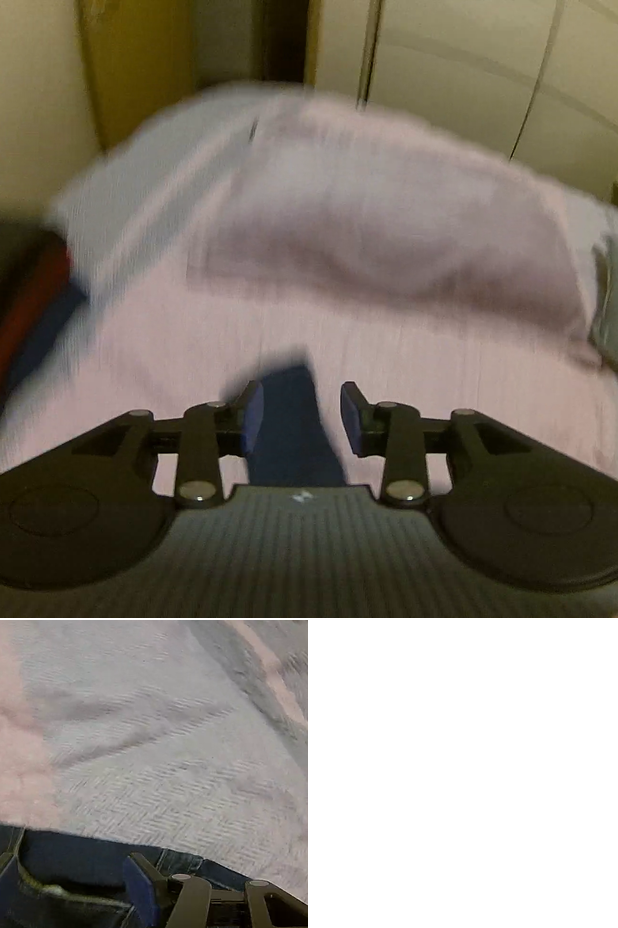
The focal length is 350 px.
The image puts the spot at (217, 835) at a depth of 0.247 m.
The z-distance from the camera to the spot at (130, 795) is 0.262 m.
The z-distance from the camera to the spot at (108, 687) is 0.301 m.
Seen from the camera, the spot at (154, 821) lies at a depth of 0.253 m.
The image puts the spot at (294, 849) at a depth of 0.245 m.
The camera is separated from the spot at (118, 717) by 0.289 m.
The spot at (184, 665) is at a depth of 0.309 m.
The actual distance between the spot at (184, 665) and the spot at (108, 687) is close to 0.072 m.
